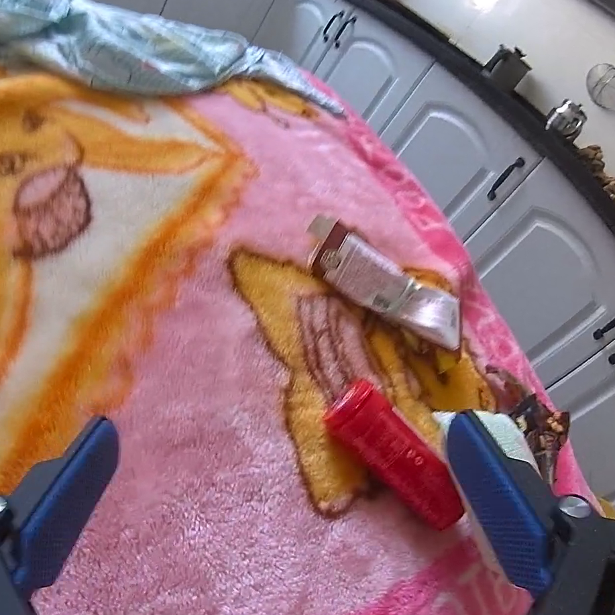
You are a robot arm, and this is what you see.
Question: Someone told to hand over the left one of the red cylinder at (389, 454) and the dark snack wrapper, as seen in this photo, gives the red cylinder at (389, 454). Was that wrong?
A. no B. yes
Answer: A

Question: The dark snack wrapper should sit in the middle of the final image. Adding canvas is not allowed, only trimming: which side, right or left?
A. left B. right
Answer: A

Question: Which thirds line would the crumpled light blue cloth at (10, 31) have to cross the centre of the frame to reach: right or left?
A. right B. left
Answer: A

